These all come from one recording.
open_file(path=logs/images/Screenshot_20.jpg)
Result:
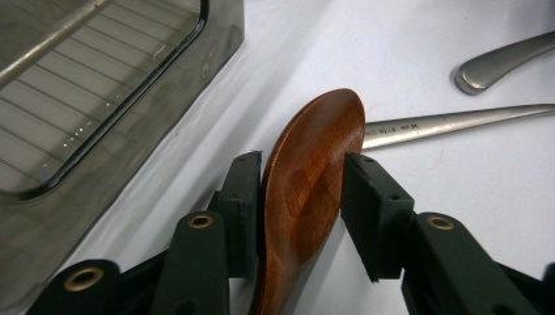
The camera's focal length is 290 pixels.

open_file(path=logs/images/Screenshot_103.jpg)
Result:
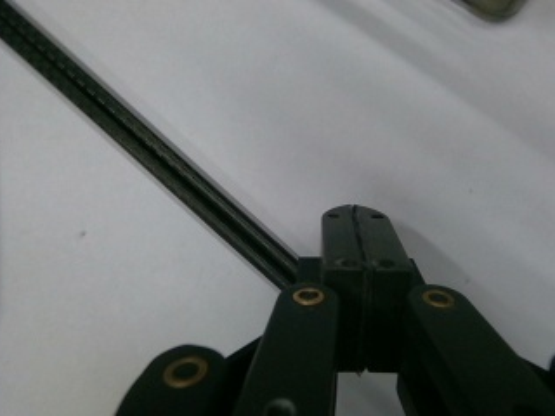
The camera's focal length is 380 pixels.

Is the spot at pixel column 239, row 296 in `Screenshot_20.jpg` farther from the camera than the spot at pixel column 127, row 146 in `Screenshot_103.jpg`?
no
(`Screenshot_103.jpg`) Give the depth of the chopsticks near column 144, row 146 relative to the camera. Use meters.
0.123 m
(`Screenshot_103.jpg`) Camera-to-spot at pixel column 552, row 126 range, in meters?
0.110 m
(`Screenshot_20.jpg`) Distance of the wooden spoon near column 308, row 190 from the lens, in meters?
0.089 m
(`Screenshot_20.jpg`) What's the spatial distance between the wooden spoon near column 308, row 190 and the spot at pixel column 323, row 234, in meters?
0.022 m
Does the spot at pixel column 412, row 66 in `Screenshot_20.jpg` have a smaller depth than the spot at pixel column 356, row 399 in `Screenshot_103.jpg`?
no
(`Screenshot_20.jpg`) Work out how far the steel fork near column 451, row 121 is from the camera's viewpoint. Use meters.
0.134 m
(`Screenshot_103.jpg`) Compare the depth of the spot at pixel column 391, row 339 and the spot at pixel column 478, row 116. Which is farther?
the spot at pixel column 478, row 116
